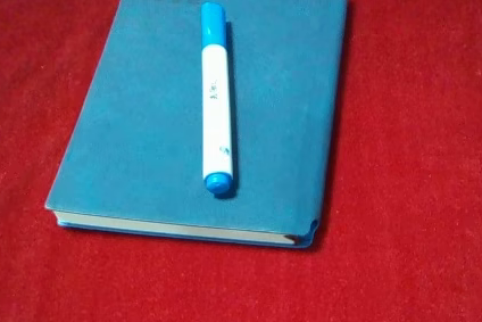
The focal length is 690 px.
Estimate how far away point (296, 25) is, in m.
0.45
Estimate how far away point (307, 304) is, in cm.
36.5
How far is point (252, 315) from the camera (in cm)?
36.2
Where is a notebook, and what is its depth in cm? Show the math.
Position in the image: (274, 98)
Edge pixels: (89, 91), (333, 117)
Size in pixels = sqrt((333 - 89)^2 + (117 - 91)^2) = 245 px
Real size ≈ 15.1 cm
Distance = focal length * real size / size in pixels = 690 * 15.1 / 245 = 42.5 cm
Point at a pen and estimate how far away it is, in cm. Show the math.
Position in the image: (215, 98)
Edge pixels: (202, 101), (230, 100)
Size in pixels = sqrt((230 - 202)^2 + (101 - 100)^2) = 28 px
Real size ≈ 1.7 cm
Distance = focal length * real size / size in pixels = 690 * 1.7 / 28 = 41.9 cm
